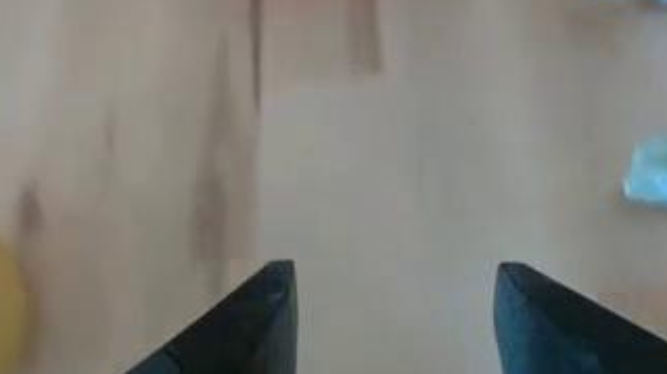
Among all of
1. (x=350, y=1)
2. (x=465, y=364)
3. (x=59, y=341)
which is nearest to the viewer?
(x=465, y=364)

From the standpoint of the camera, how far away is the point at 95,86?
251 millimetres

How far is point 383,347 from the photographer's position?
0.675ft

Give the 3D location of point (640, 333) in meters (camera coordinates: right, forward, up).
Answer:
(0.036, 0.079, -0.017)

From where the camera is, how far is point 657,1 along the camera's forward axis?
0.751 feet

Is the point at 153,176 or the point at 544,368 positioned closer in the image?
the point at 544,368

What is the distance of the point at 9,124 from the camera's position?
0.823 ft

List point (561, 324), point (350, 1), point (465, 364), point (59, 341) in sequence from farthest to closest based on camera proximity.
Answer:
point (350, 1), point (59, 341), point (465, 364), point (561, 324)

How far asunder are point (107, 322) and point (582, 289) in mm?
149

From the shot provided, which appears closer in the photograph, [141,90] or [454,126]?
[454,126]

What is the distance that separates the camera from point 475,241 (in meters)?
0.212

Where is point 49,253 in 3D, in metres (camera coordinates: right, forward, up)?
(-0.097, 0.232, -0.023)

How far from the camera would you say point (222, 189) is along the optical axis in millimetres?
230

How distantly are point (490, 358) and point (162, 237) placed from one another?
0.369ft

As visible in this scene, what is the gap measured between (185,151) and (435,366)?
111 mm

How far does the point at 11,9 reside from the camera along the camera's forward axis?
10.56 inches

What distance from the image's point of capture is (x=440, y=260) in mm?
212

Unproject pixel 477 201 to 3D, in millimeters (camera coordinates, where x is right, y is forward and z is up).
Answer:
(46, 216, -5)

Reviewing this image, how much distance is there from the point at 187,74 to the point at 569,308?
18.9 cm

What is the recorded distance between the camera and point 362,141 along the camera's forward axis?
229 mm

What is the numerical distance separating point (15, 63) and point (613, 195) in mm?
221

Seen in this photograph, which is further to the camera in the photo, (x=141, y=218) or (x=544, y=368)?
(x=141, y=218)

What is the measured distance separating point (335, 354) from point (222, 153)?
78 mm
